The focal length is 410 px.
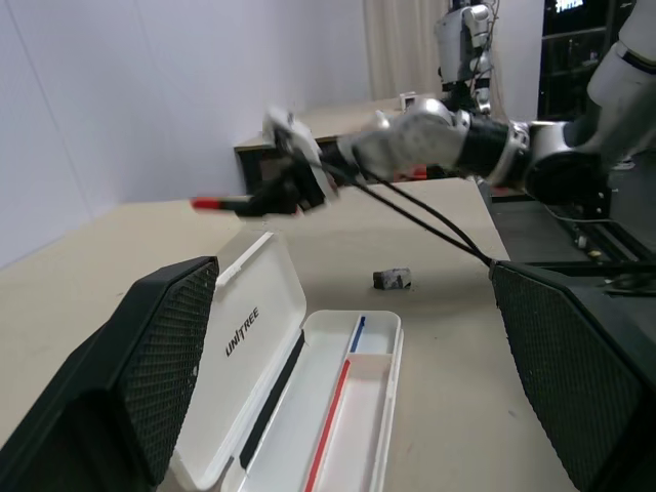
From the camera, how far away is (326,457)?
0.808 feet

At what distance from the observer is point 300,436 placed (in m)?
0.26

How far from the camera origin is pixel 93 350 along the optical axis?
61 millimetres

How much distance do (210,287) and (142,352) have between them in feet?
0.12

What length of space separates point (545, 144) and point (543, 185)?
3.7 cm

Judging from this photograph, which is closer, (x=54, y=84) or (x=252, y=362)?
(x=252, y=362)

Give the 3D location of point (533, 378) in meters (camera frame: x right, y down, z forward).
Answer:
(0.043, 0.027, 0.084)

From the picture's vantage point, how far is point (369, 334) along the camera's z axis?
1.182 feet

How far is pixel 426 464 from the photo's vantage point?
23.6cm

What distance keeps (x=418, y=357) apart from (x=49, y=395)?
30.1 centimetres

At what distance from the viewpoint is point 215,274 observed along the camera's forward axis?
0.10 meters

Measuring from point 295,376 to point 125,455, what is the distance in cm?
26.2

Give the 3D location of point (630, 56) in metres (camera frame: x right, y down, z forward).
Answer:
(0.234, -0.148, 0.307)

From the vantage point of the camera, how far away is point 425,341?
0.34 meters

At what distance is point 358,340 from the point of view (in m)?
0.35

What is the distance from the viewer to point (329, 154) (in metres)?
0.41

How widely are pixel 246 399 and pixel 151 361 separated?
22.0 cm

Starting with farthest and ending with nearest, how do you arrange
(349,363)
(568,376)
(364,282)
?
(364,282) > (349,363) > (568,376)

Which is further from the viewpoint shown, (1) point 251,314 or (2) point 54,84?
(2) point 54,84

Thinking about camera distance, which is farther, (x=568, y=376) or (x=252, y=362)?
(x=252, y=362)

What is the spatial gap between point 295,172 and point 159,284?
322 millimetres

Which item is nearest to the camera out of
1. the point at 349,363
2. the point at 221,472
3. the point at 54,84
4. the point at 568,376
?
the point at 568,376

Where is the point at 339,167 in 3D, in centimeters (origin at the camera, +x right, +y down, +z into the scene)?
(1.3, -8.2, 40.7)
